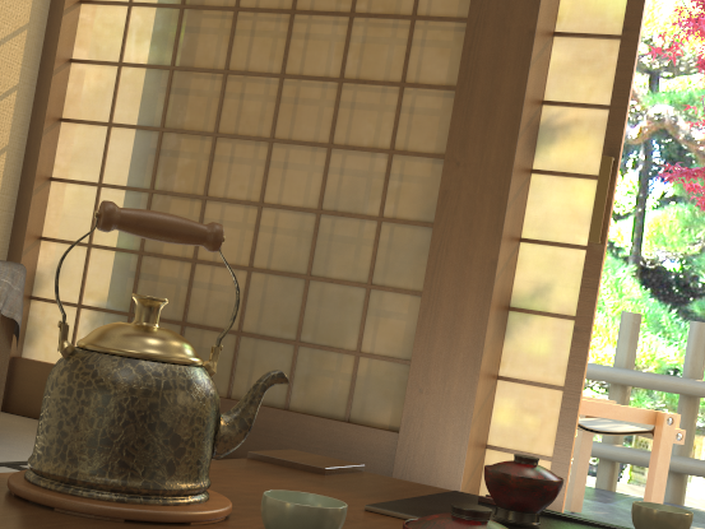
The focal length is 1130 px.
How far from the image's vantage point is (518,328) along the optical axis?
399 centimetres

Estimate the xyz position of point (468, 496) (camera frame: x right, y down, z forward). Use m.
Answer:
(0.16, 0.32, 1.55)

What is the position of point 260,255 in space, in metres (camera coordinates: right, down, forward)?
(-0.35, -0.03, 4.37)

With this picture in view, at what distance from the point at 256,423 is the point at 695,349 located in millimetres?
2997

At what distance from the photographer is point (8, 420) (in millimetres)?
4427

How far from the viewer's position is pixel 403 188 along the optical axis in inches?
163

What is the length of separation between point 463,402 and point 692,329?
284 cm

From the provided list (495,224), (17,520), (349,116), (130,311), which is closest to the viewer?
(17,520)

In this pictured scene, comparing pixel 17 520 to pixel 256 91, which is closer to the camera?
pixel 17 520

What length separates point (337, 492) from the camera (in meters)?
1.45

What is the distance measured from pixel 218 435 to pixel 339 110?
3.21 metres

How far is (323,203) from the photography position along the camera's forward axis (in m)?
4.28

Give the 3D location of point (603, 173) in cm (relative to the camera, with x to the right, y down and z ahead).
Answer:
(87, -31, 386)

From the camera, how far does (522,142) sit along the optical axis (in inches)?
154

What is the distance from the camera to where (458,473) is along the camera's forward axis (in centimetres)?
381

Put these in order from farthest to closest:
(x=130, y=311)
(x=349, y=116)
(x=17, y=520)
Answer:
(x=130, y=311) > (x=349, y=116) > (x=17, y=520)

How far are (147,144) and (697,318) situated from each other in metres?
6.25

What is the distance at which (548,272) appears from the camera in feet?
13.0

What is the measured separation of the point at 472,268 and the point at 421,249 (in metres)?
0.26

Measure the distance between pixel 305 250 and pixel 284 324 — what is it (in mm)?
288

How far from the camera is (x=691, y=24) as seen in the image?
19.7ft

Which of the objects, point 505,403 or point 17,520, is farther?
point 505,403

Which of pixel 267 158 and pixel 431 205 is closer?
pixel 431 205
